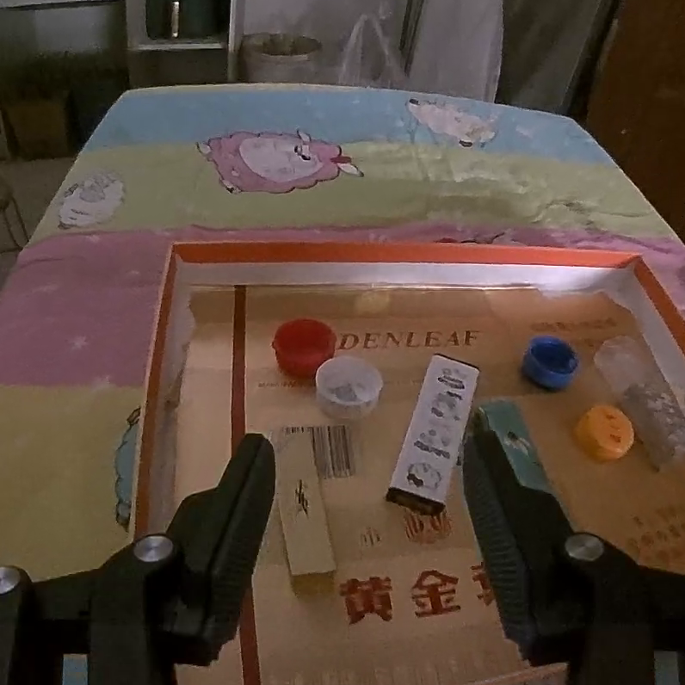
Set the gripper width for the white cap @ [349, 386]: how wide is it, in m? Return JSON. -> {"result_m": 0.031}
Compute the depth of the orange-rimmed cardboard tray in camera coordinates. Answer in m. Return JSON. -> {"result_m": 0.302}
which one closer to camera, the slim yellowish box or the white cap @ [349, 386]? Return JSON. -> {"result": "slim yellowish box"}
Is the pastel sheep-print cloth farther from the camera than the red cap @ [304, 346], or is it the other way around? Return JSON. -> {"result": "pastel sheep-print cloth"}
Measure how far the slim yellowish box @ [306, 522] and the white cap @ [349, 386] are from each other. Answer in m. Return JSON. -> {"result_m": 0.071}
